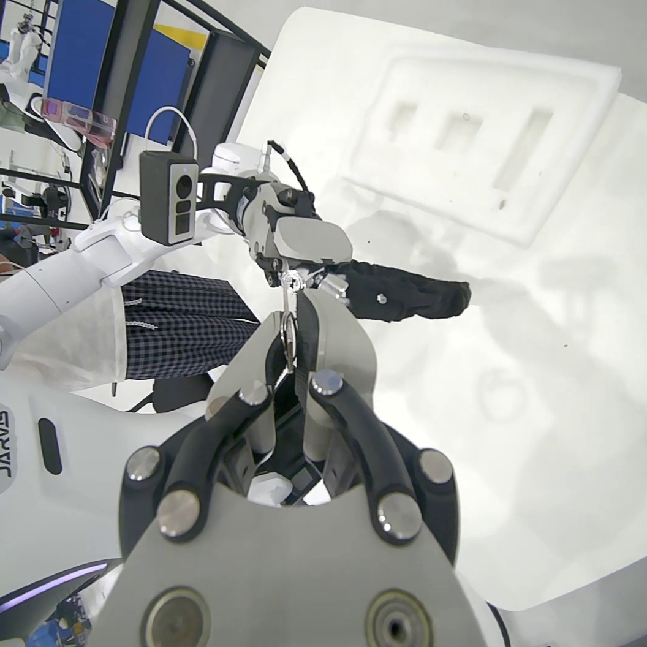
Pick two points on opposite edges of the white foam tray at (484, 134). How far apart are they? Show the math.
True span ≈ 21.8 cm
Opposite edges: (446, 217), (507, 51)
Span in pixels = sqrt((507 - 446)^2 + (217 - 51)^2) = 177 px
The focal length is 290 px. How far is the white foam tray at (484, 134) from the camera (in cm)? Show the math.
Depth = focal length * true span / span in pixels = 290 * 21.8 / 177 = 35.7 cm
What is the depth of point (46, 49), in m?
1.864
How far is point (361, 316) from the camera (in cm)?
21.9
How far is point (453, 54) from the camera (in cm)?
37.2
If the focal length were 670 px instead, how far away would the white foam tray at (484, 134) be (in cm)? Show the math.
Depth = focal length * true span / span in pixels = 670 * 21.8 / 177 = 82.5 cm
